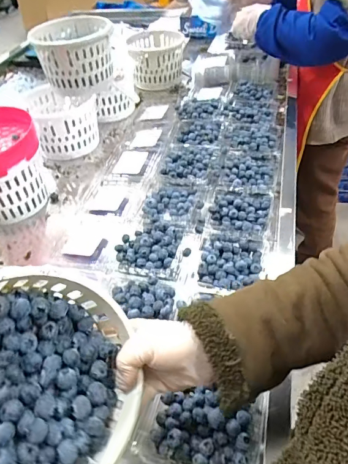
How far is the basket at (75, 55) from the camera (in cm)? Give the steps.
Edges: (27, 40), (111, 40)
True size ≈ 18.7 cm
Apparent size = 111 - 27 = 84 px
Focal length ≈ 370 px
Distance = focal length * true size / apparent size = 370 * 18.7 / 84 = 82.4 cm
